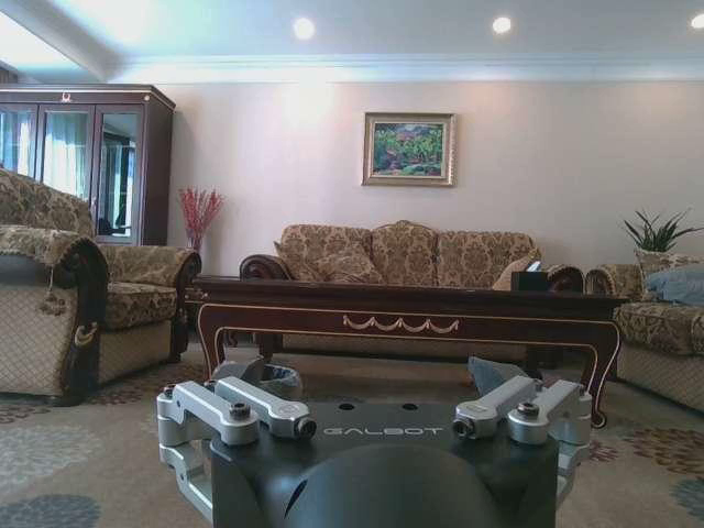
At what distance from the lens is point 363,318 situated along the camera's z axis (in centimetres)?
172.3

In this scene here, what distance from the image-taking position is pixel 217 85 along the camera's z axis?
157.11 inches

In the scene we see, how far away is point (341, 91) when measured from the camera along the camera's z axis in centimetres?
387.3

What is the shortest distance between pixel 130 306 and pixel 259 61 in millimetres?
2905

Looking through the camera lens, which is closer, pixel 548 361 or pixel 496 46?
pixel 548 361

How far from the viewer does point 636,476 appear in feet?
4.020

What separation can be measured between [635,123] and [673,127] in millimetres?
308

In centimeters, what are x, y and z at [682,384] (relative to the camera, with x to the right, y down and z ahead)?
(146.0, 51.2, 185.5)

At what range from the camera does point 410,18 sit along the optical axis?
328.3 cm

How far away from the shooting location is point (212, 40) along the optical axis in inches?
145.35

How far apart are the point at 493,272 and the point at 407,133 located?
143.1 centimetres

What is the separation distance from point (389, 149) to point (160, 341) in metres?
2.508

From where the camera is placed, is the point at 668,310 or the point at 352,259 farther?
the point at 352,259

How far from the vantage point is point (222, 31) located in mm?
3571

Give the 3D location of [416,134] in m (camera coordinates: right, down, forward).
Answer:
(0.615, -1.162, 3.791)

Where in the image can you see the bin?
[281,380]

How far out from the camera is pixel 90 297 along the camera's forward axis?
67.27 inches
